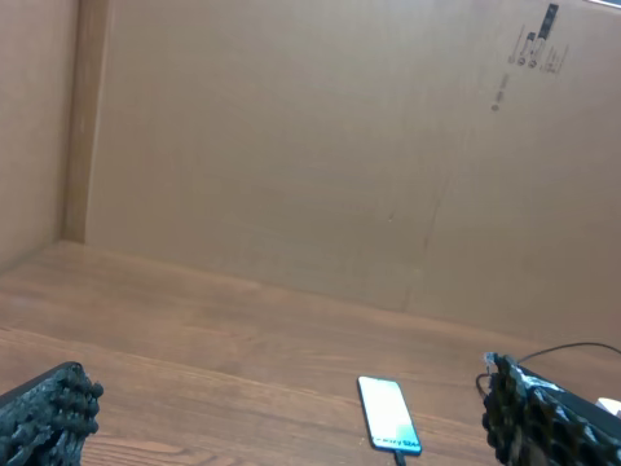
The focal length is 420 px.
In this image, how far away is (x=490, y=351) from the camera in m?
0.975

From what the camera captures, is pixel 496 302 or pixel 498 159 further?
pixel 496 302

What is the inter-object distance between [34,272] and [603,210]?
1264 millimetres

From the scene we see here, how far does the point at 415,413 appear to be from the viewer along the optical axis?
702 millimetres

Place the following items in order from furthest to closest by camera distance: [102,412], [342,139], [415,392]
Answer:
[342,139] → [415,392] → [102,412]

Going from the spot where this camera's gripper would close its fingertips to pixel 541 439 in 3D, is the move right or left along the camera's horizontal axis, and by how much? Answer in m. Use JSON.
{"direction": "right", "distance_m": 0.049}

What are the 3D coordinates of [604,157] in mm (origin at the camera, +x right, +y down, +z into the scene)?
(658, -169, 960)

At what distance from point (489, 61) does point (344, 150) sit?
356mm

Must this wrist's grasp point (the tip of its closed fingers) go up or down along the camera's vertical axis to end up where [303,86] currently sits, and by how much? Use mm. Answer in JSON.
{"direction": "up", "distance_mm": 354}

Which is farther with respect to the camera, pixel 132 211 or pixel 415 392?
pixel 132 211

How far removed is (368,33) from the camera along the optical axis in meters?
0.887

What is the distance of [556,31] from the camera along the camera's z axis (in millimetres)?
887

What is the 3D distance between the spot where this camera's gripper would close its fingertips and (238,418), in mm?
564

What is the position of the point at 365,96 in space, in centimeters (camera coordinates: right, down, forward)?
(11.9, -29.8, 92.3)

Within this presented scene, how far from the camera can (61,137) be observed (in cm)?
93.9

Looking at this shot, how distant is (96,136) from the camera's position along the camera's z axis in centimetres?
94.4

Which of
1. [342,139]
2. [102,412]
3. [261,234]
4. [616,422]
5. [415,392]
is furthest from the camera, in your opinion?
[261,234]

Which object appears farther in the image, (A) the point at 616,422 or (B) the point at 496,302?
(B) the point at 496,302

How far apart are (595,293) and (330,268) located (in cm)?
65.4

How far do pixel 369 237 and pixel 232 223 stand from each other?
33.0 cm

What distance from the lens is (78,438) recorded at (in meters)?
0.089

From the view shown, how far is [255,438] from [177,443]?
104 mm

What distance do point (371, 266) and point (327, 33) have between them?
0.536 m

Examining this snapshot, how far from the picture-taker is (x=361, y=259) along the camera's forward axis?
1032mm

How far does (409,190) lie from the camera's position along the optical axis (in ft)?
3.229

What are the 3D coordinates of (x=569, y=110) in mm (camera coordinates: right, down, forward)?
(565, -267, 932)

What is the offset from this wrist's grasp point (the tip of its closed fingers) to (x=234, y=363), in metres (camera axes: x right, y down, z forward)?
(-0.125, 0.188, 0.619)
